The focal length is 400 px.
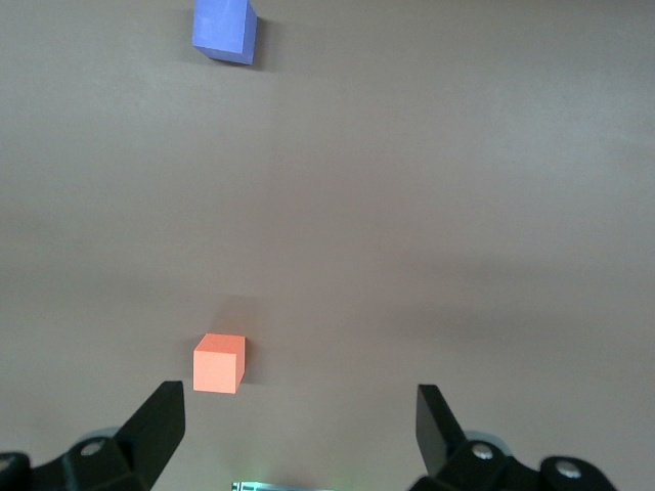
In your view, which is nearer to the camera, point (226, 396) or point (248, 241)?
point (248, 241)

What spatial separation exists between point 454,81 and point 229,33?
0.294m

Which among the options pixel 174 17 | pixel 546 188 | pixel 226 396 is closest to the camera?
pixel 174 17

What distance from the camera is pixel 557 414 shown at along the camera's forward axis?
642 mm

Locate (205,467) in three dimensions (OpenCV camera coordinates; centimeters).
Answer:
(-21.3, 37.6, 66.8)

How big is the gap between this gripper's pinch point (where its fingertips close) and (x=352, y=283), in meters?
0.431

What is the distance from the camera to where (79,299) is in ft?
1.964

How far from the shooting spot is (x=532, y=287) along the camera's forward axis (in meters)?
0.593

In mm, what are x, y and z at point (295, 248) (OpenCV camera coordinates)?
(-51, 1, 580)

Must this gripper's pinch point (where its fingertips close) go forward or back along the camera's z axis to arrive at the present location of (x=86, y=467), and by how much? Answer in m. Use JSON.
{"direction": "back", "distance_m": 0.066}

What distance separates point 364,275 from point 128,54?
0.442 metres

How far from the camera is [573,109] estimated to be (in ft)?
1.757

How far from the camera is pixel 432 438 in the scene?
12.6 cm

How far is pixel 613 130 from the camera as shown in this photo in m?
0.541

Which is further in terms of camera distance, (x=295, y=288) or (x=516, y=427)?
(x=516, y=427)

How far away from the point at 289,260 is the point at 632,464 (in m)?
0.673

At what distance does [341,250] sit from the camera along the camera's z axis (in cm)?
58.1

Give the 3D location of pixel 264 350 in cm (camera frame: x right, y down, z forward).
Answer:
(-10.2, 16.1, 61.7)

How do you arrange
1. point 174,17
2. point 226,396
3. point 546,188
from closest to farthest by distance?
point 174,17, point 546,188, point 226,396

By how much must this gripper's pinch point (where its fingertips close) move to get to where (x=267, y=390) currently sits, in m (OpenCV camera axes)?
(-0.089, 0.170, 0.469)

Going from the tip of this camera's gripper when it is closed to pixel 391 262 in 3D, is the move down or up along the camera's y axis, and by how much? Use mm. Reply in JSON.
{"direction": "up", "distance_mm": 37}

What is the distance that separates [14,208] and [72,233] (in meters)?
0.086

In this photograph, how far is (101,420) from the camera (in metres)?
0.647

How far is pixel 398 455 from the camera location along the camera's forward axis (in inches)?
26.00

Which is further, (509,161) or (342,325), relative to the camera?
(342,325)

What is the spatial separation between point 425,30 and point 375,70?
0.266ft

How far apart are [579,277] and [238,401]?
1.846ft
